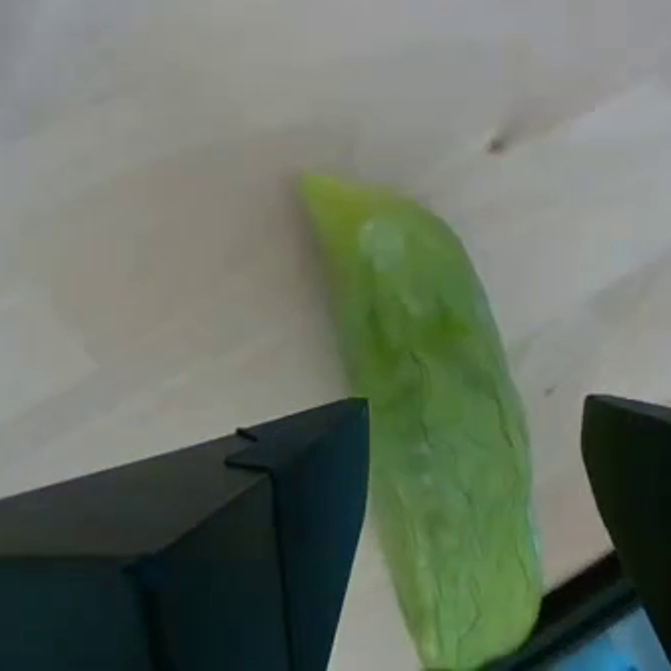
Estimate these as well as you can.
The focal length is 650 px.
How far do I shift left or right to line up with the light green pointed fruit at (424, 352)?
left by 0.7 cm
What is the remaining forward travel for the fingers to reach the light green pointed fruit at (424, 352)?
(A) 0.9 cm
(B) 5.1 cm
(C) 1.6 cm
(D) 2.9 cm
D
